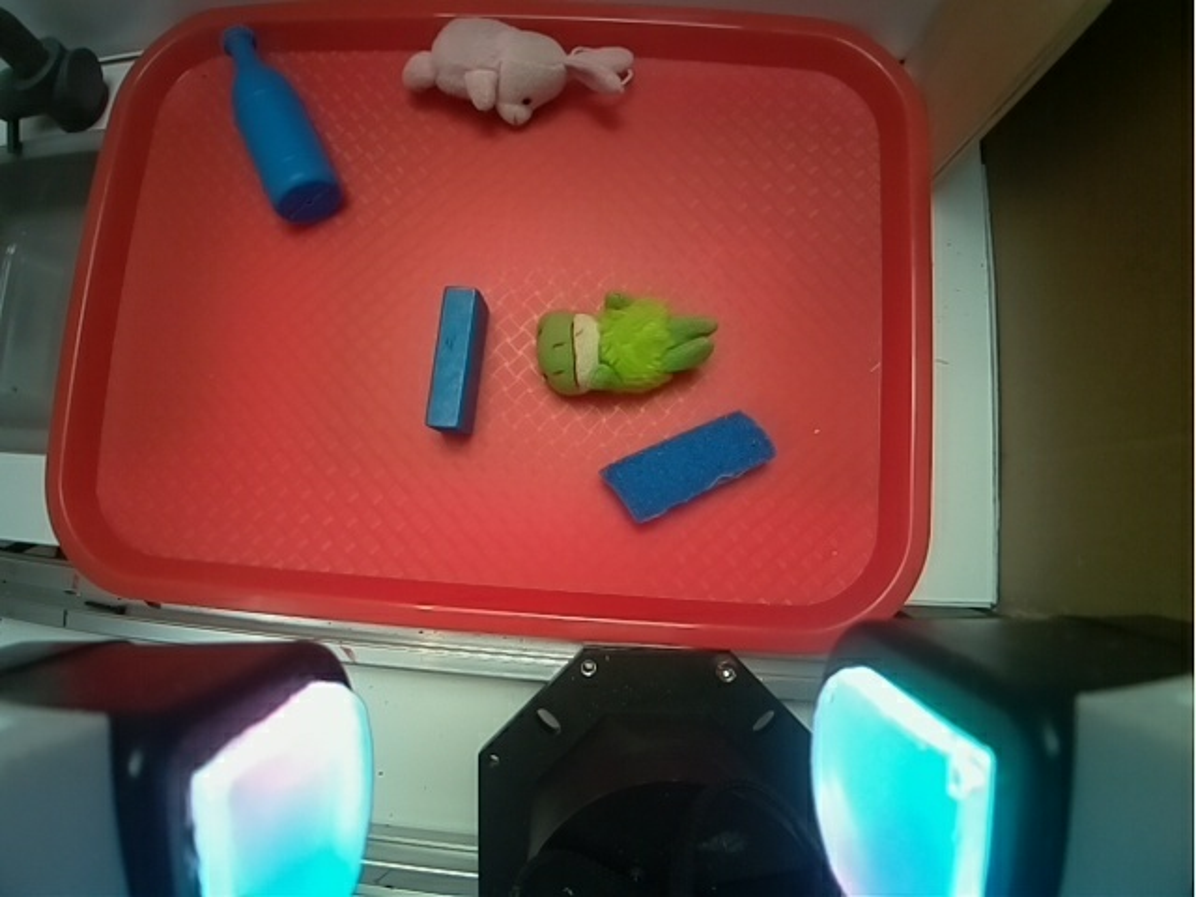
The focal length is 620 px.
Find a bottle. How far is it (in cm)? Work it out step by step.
Pixel: (275, 129)
Edge pixels: (243, 139), (303, 110)
Span in the image = √((303 − 243)² + (139 − 110)²) = 67 px
Actual span ≈ 3.2 cm
Distance from the camera = focal length × actual span / span in the image = 620 × 3.2 / 67 = 29.6 cm
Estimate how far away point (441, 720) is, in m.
0.282
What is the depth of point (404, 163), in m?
0.301
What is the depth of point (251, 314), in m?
0.297
